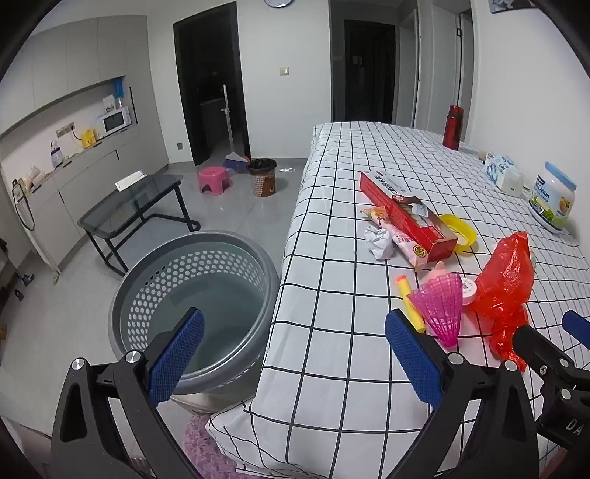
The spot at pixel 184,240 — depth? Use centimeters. 36.3
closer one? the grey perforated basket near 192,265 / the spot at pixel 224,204 grey perforated basket near 192,265
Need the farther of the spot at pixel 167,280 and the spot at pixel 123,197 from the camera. spot at pixel 123,197
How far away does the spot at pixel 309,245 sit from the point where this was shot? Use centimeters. 29.3
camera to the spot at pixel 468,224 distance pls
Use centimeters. 31.9
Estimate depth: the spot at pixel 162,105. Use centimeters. 208.4
